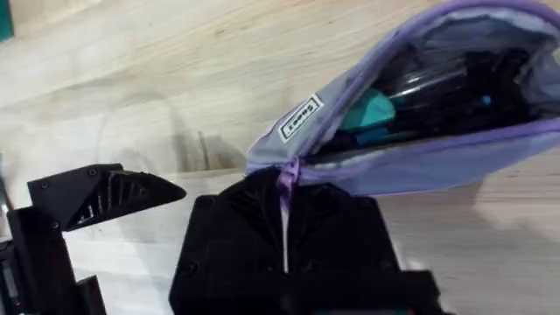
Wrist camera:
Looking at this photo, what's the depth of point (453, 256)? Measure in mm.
Around 270 mm.
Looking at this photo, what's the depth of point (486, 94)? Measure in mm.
Around 208 mm.
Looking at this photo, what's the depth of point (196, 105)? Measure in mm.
Around 367 mm.
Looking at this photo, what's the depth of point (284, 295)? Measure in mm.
Around 93 mm.
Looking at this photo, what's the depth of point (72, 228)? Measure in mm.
Around 230 mm.
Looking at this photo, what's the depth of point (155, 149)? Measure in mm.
Around 402 mm.
